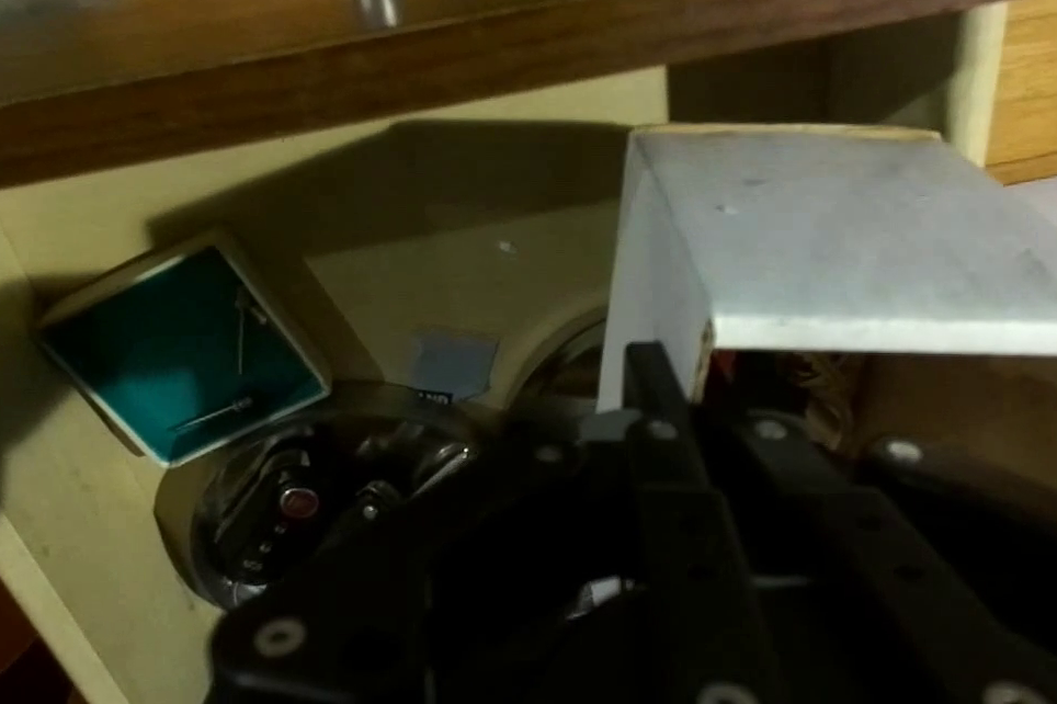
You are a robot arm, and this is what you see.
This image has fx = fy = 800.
the small teal-lined tray grasp width: 0.076 m
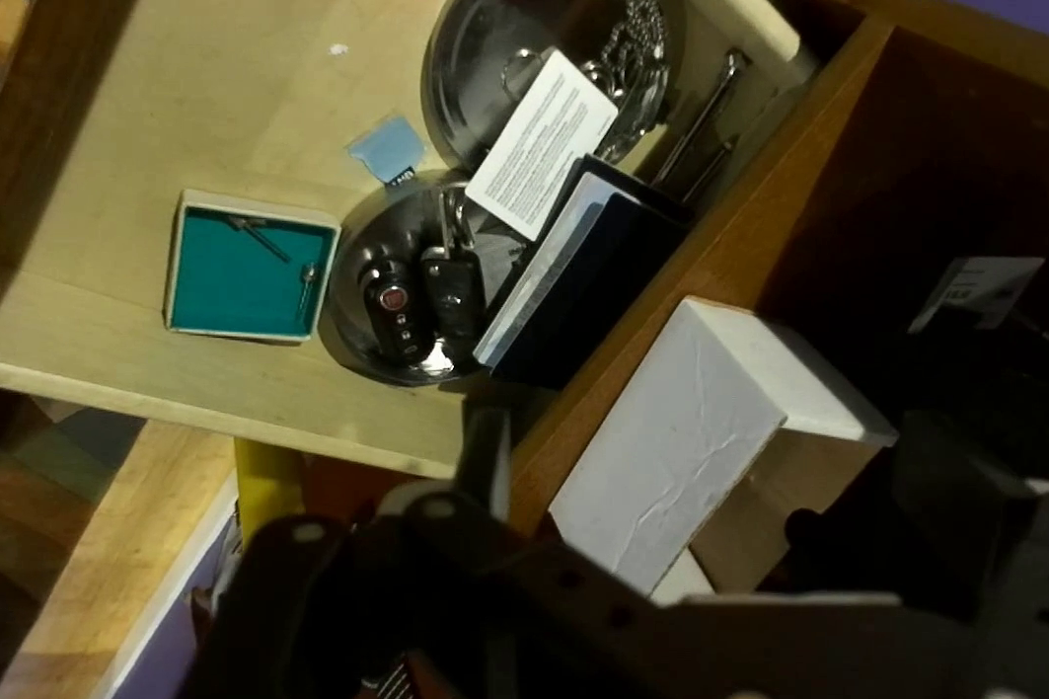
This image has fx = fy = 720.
the white card grasp width: 0.043 m
